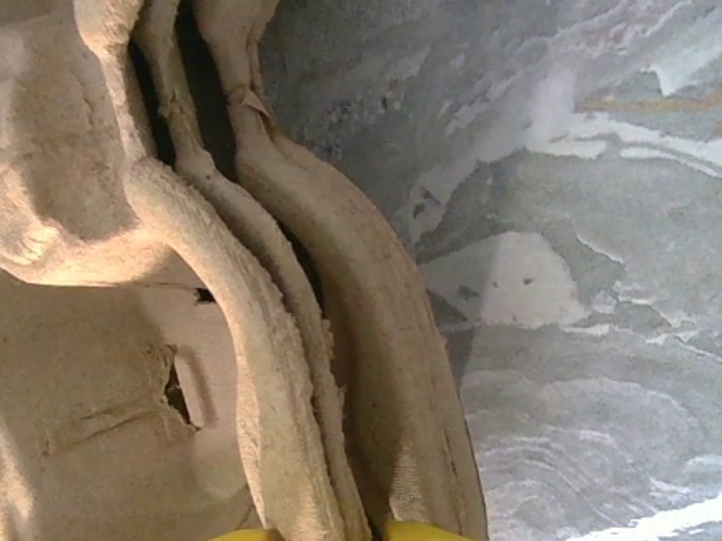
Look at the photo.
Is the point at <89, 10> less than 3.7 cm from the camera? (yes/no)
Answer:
No
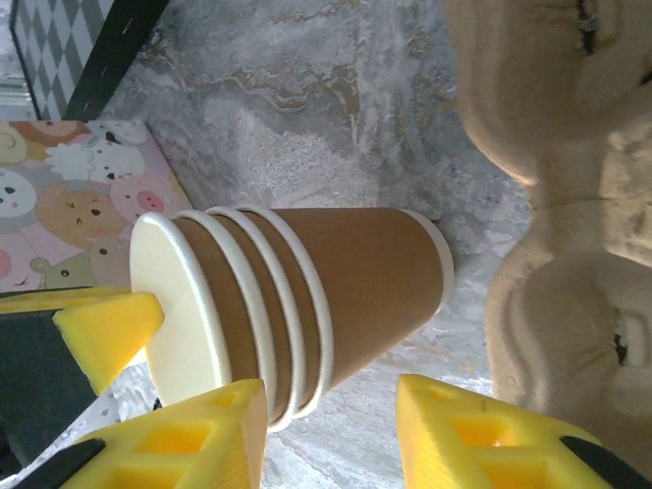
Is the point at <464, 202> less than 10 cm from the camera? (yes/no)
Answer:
No
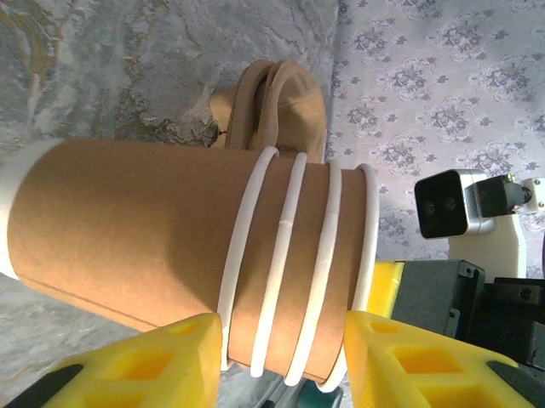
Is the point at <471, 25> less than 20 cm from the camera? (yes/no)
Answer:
No
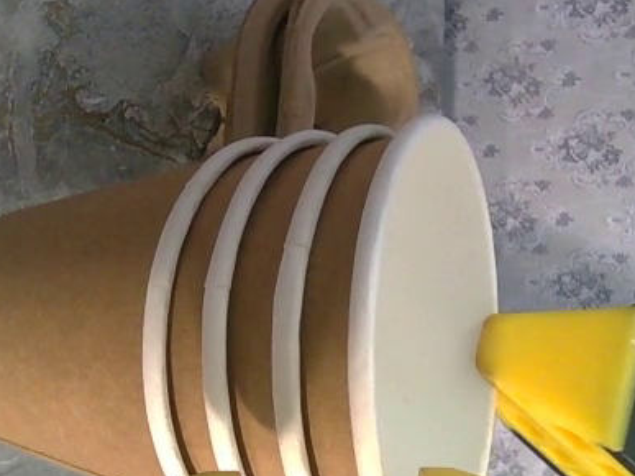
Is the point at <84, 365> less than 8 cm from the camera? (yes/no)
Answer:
No
